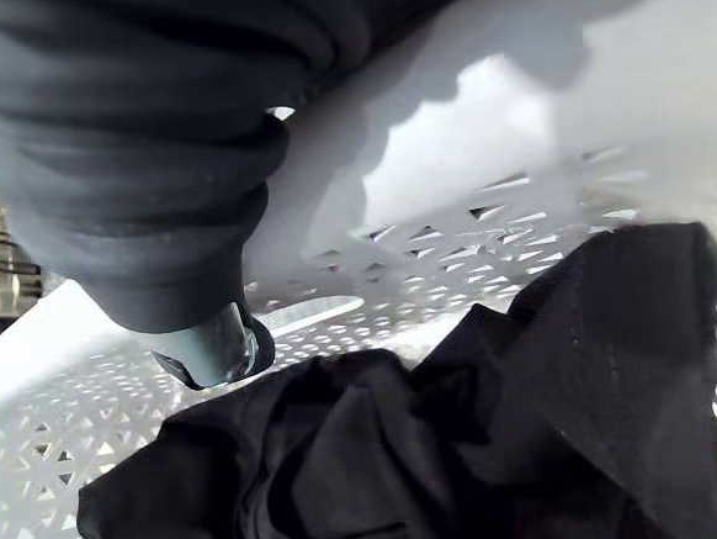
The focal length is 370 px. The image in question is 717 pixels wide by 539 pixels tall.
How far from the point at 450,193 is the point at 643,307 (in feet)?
0.179

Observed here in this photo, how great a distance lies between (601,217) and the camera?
0.281 ft

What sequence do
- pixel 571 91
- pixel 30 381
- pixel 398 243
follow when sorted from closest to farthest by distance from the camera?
pixel 571 91 < pixel 398 243 < pixel 30 381

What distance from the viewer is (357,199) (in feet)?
0.238

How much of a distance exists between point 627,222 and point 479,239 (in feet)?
0.106

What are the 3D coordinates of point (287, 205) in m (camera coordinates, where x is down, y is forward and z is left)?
(-0.013, 0.077, 0.015)

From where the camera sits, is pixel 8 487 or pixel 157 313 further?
pixel 8 487

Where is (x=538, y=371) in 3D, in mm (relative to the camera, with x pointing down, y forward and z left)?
(28, 103, -49)

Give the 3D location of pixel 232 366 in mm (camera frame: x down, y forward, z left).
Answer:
(26, 98, 34)

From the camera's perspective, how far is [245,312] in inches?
3.61

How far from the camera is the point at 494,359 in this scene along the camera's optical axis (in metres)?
0.130

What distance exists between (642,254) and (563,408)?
41 mm

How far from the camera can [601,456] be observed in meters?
0.086

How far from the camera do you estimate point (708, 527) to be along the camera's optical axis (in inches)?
2.72

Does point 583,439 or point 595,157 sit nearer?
point 595,157

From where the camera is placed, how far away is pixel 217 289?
0.071 m

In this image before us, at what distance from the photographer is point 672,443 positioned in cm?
7.6

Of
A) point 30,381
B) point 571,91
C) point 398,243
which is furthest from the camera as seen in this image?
point 30,381

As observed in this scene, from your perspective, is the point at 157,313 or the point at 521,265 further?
the point at 521,265

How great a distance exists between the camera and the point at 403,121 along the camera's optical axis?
64 millimetres

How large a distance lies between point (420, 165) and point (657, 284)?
0.202ft

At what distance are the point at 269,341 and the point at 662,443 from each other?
3.97 inches
